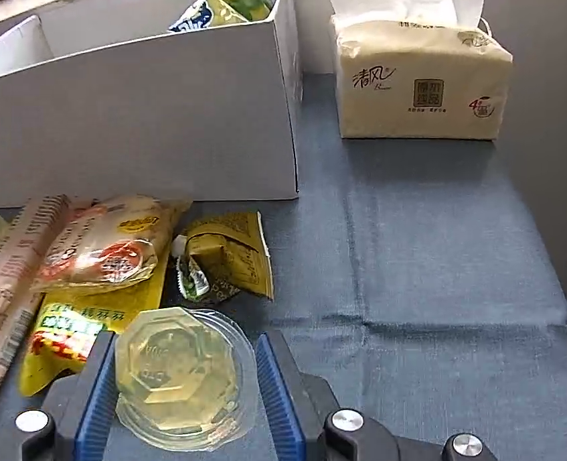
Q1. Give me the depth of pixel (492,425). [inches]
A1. It's 6.3 in away.

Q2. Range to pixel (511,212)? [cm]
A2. Around 25.1 cm.

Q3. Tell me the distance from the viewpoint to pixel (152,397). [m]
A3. 0.103 m, roughly.

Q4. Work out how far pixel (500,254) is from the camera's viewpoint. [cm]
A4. Maybe 22.8 cm.

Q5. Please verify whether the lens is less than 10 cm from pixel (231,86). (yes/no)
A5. No

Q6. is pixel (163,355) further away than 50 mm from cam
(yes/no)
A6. Yes

